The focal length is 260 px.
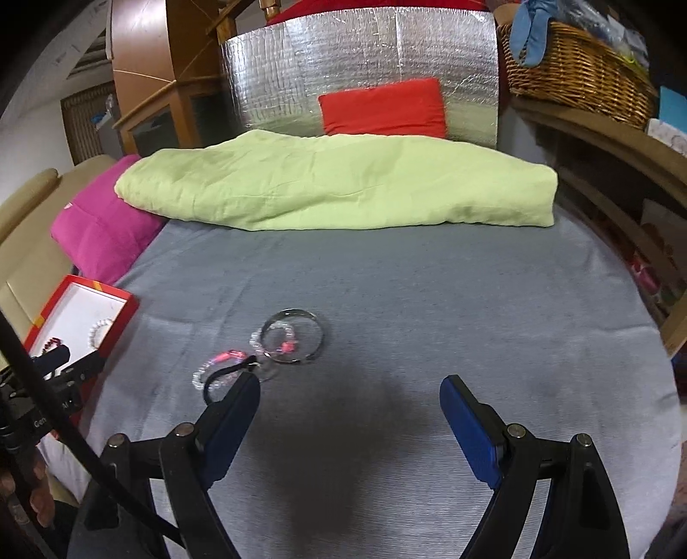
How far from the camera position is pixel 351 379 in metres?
0.22

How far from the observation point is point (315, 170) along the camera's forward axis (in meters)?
0.39

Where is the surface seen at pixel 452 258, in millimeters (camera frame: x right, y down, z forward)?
(134, -57, 317)

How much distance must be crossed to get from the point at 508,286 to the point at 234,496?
1.143ft

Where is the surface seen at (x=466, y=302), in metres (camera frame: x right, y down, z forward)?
(0.126, -0.001, 0.263)

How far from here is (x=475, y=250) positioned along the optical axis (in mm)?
326

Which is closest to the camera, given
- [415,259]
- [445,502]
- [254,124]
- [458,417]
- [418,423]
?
[458,417]

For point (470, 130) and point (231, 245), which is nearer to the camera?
point (231, 245)

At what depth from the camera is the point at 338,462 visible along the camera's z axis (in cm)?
16.8

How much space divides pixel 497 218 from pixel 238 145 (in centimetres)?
63.6

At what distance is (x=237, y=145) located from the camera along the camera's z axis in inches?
22.36

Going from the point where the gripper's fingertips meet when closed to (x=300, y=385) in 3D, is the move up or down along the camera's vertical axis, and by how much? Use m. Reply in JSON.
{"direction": "down", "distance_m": 0.034}

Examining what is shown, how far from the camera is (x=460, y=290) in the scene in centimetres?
27.6

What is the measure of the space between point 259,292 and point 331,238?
5.39 inches

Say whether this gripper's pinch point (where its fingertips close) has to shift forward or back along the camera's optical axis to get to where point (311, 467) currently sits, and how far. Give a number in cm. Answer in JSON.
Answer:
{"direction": "forward", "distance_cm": 3.7}

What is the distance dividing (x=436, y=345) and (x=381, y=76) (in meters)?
0.90

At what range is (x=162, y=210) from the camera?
16.35 inches

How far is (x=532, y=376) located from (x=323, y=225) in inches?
13.89

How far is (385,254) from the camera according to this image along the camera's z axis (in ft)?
1.10

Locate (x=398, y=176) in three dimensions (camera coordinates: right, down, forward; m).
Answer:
(0.084, -0.208, 0.393)

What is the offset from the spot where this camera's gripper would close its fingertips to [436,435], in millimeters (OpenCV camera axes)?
(65, 62, 43)

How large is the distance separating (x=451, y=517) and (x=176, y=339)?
336 mm

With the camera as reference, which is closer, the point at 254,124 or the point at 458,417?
the point at 458,417

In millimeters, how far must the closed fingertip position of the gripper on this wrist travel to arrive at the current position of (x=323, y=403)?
90

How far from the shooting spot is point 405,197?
1.235 ft

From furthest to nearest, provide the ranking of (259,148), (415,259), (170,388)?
(259,148), (415,259), (170,388)

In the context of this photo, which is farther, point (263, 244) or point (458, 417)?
point (263, 244)
